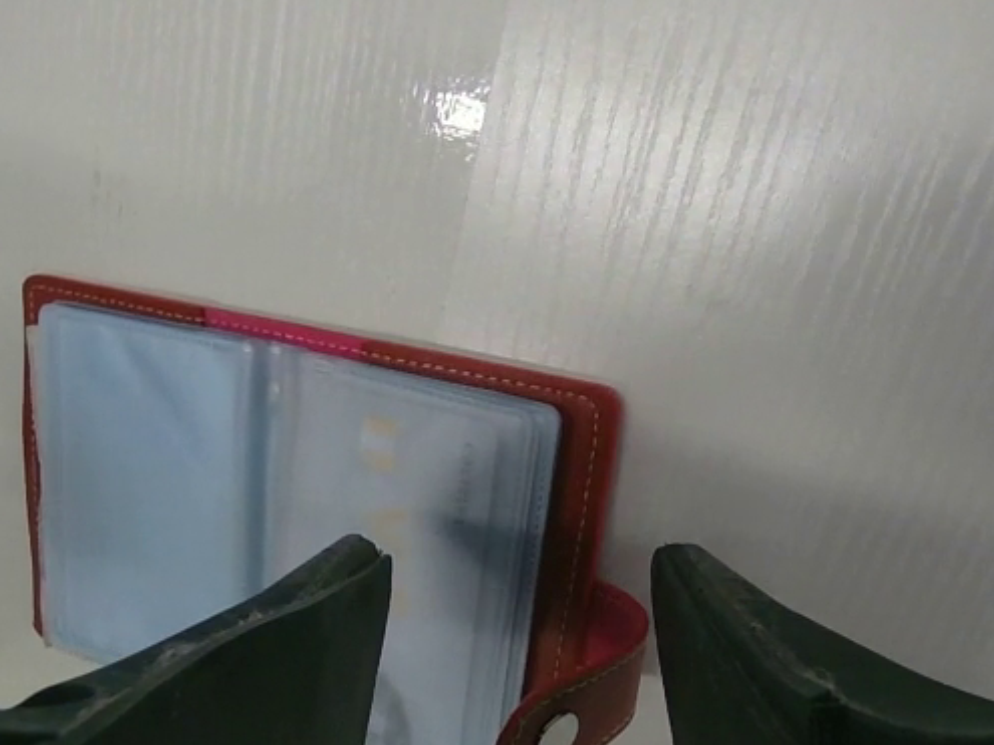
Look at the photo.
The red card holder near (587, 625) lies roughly 2.4 centimetres from the fingertips.
